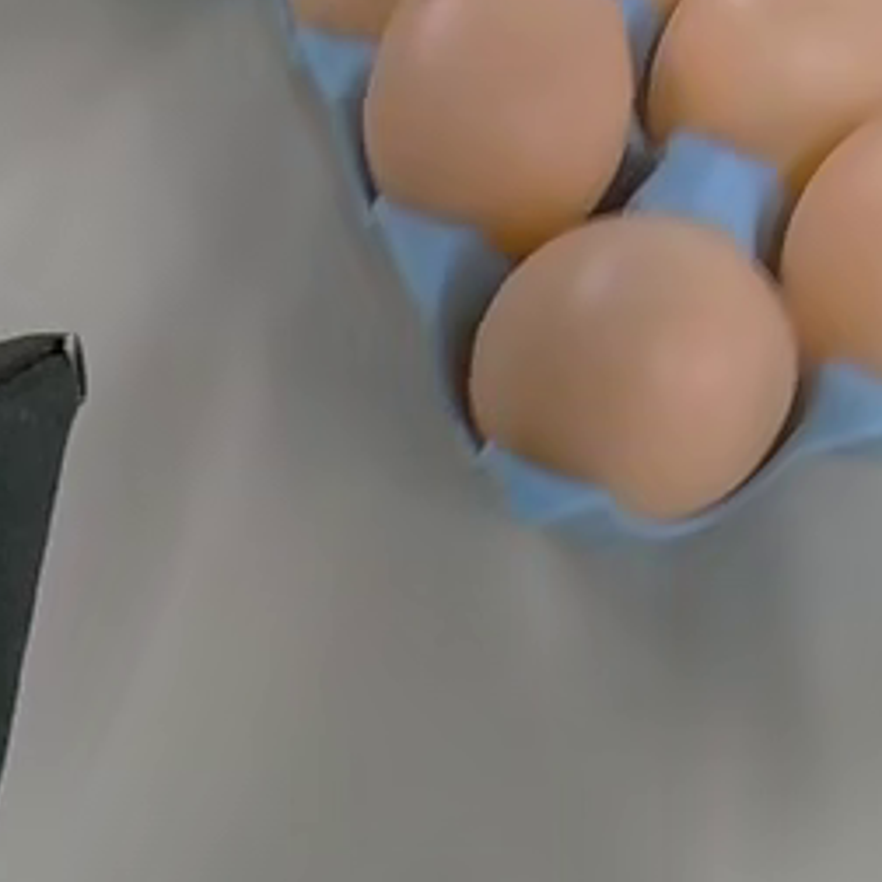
### Could you tell me whether the egg at [631, 351] would fit into a gap 10 cm wide? Reply YES or NO.
YES.

